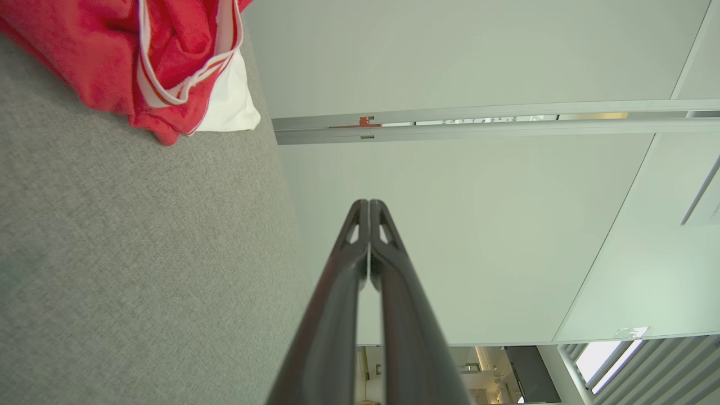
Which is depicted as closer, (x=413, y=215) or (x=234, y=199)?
(x=234, y=199)

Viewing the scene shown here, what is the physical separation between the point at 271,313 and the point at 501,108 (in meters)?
0.656

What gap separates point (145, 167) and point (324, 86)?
0.541 metres

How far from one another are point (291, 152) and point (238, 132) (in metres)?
0.470

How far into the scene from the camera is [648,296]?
1.000 meters

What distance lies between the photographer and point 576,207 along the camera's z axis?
79.3cm

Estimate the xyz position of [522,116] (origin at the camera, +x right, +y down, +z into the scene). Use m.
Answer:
(0.399, -0.190, 0.667)

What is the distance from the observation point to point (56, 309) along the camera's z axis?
11.9 centimetres

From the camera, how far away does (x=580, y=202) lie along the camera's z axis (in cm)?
78.4

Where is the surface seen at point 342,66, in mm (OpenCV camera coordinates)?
(-39, -290, 627)

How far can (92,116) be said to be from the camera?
13.7 centimetres

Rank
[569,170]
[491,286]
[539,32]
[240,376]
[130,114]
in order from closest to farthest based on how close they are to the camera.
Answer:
[130,114], [240,376], [539,32], [569,170], [491,286]

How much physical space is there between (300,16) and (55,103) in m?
0.569

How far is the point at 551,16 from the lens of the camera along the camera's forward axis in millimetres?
548

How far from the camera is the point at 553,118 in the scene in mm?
669

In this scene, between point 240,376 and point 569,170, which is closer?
point 240,376

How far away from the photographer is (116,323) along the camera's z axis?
0.481 ft

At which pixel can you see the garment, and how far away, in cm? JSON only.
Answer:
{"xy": [163, 62], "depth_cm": 15.0}
